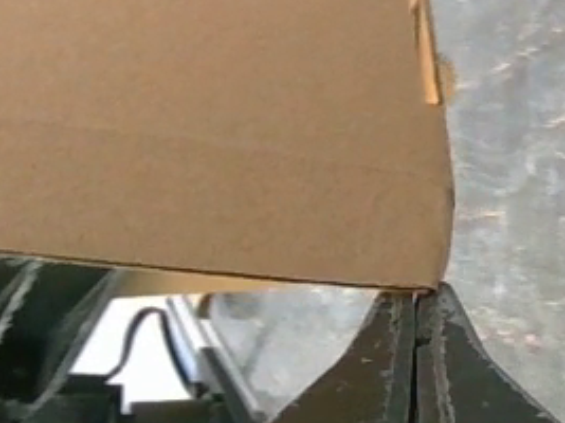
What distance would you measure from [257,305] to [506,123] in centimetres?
32.1

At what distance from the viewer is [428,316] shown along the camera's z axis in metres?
0.125

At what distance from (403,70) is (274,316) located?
1.318 feet

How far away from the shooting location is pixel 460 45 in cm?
32.2

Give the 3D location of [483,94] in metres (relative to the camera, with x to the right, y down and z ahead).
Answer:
(0.068, -0.040, 0.302)

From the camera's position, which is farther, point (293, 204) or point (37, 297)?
point (37, 297)

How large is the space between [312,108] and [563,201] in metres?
0.132

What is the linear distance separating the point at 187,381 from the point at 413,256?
0.595 m

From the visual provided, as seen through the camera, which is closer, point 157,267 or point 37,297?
point 157,267

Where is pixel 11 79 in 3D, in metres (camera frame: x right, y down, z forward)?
(-0.040, -0.020, 0.145)

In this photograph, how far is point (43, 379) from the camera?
28.1cm

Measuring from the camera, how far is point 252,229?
5.07 inches

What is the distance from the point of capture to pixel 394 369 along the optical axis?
0.103 meters

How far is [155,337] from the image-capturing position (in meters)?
0.731

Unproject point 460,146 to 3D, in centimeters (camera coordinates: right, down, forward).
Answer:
(6.4, -2.3, 31.9)

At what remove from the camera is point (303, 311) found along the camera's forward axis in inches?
19.31

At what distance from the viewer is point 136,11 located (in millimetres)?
159

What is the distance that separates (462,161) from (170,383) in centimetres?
45.4

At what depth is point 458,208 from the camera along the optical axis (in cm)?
31.6

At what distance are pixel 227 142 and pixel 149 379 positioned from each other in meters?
0.601
